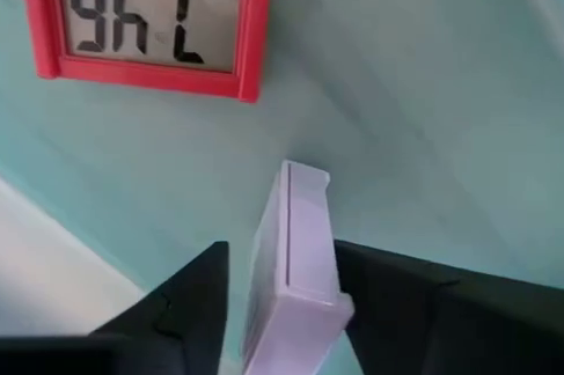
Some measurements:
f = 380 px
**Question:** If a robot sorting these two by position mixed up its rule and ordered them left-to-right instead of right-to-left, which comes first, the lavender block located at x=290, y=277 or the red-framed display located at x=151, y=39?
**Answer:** the red-framed display

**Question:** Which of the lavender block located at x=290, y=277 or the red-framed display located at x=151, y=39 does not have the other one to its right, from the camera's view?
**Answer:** the lavender block

